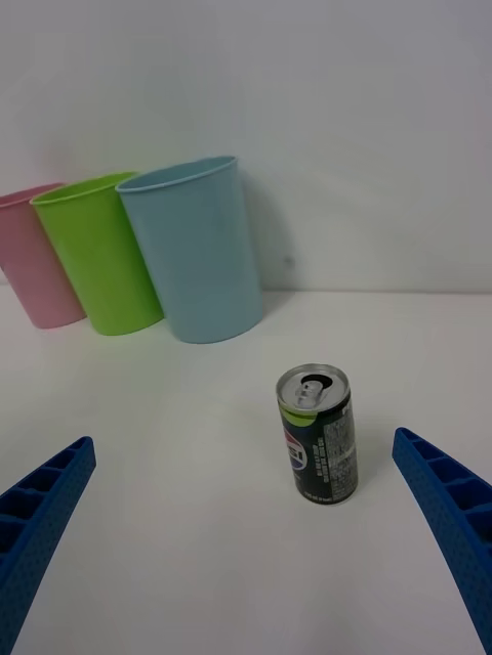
Q: How much further from the lens than the aluminum can located at (318, 435) is the point at (367, 127)? Answer in a sentence.
A: The point at (367, 127) is 8.5in farther back.
Q: I want to know how far the point at (96, 604) is from the camera. Answer in a sentence.
A: Its depth is about 11.2in.
Q: Distance of the point at (339, 120) from the lens? Tell me briefly.
A: 19.7in or so.
Q: Depth to the point at (457, 349), please. Tell me briefly.
A: Maybe 17.7in.
Q: Give the depth of the point at (231, 413) relative to the camera. Tell me briefly.
A: Looks like 17.0in.
Q: Is the point at (87, 247) less than 10in away from where the picture was taken? Write 1 for yes and 0 for no.
A: 0
Q: What's the range from the camera to the point at (449, 325)? Answer in a sentence.
A: It's 19.3in away.
Q: I'd like to know the distance between the point at (457, 349) and the aluminum can located at (318, 435). Tell me briefly.
A: About 10.4in, straight-line.
